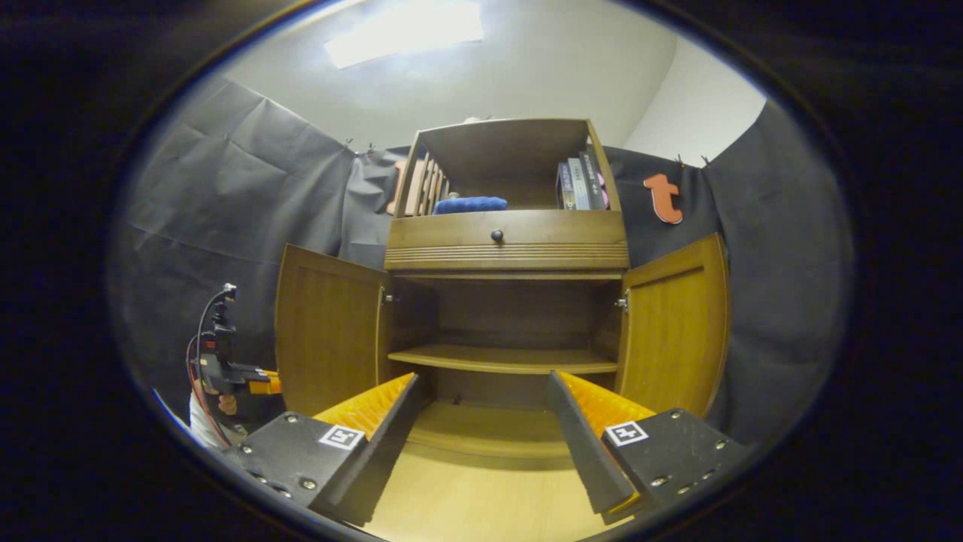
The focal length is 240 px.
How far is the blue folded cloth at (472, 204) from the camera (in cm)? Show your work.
Real size ≈ 18.2 cm
Opposite edges: (435, 207), (507, 202)
Size in pixels = sqrt((507 - 435)^2 + (207 - 202)^2) = 72 px
Distance from the camera = focal length * real size / size in pixels = 240 * 18.2 / 72 = 60.7 cm
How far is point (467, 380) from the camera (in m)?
0.859
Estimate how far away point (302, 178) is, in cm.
65.2
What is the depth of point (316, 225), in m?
0.739
